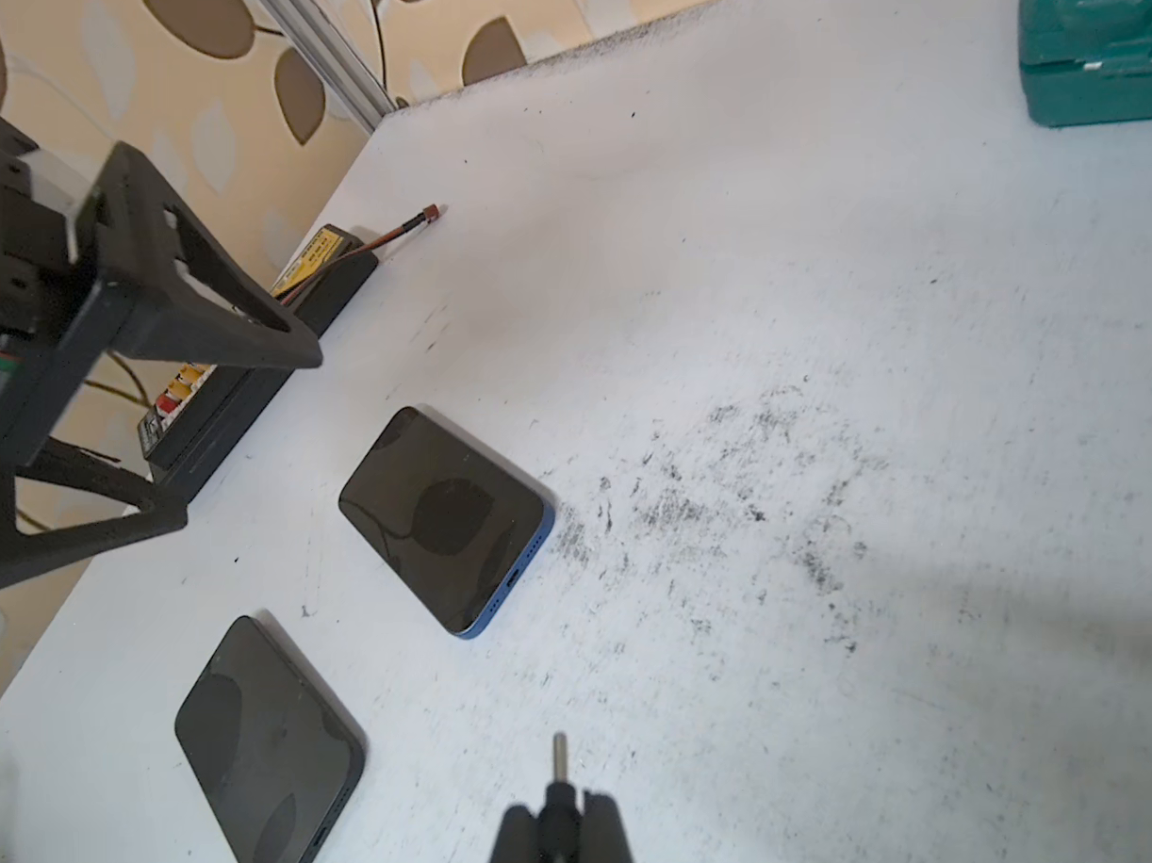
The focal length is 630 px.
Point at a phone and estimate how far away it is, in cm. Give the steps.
Pixel: (450, 518)
Endpoints: (400, 577), (485, 454)
Size in pixels = sqrt((485 - 400)^2 + (577 - 454)^2) = 150 px
True size: about 7.3 cm
Distance from the camera = focal length * true size / size in pixels = 630 * 7.3 / 150 = 30.7 cm
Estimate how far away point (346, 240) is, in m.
0.529
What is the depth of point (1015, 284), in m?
0.225
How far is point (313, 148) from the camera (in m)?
0.731
